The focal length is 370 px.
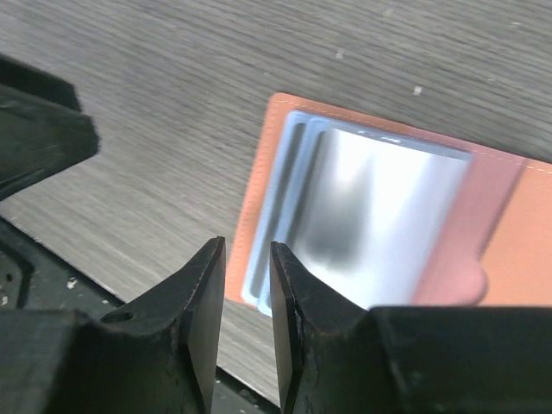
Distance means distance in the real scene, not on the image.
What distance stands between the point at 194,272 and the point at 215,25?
0.121 meters

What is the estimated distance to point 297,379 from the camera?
0.072m

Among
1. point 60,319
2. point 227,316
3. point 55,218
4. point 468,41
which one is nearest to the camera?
point 60,319

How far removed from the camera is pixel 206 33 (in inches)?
6.79

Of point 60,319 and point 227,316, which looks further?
point 227,316

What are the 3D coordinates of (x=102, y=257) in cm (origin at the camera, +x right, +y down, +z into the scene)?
(-10.8, 3.1, 22.4)

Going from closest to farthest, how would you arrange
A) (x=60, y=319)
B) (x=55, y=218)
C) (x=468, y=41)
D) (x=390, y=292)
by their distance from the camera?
(x=60, y=319) → (x=468, y=41) → (x=390, y=292) → (x=55, y=218)

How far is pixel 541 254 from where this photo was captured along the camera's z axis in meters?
0.146

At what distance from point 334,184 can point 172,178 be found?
87 millimetres

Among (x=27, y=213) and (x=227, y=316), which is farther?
(x=27, y=213)

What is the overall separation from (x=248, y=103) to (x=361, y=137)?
0.055 m

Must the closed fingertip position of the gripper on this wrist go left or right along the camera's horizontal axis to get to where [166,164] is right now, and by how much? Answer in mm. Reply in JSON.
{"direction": "left", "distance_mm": 45}

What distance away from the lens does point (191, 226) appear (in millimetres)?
197

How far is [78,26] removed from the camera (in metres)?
0.195

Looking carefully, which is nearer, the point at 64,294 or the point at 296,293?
the point at 296,293

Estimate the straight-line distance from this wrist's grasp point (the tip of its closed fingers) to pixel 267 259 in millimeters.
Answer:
34

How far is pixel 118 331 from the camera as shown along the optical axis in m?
0.040

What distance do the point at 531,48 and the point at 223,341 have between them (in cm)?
19.0

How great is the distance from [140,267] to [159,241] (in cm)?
2.4

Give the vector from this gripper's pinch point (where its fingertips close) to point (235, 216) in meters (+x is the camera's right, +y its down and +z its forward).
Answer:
(-0.007, -0.012, 0.038)

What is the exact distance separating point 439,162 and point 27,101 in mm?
141

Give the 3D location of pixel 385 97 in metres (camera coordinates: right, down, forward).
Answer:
(0.044, -0.045, 0.154)

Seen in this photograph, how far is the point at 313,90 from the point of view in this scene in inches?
6.40

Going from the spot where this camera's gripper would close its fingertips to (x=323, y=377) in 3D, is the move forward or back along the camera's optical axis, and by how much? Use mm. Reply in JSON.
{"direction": "back", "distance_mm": 95}

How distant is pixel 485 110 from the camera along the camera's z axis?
14.4cm

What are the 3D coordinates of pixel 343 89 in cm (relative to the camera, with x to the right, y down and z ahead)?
(2.8, -4.9, 15.9)

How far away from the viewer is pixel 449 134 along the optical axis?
150 mm
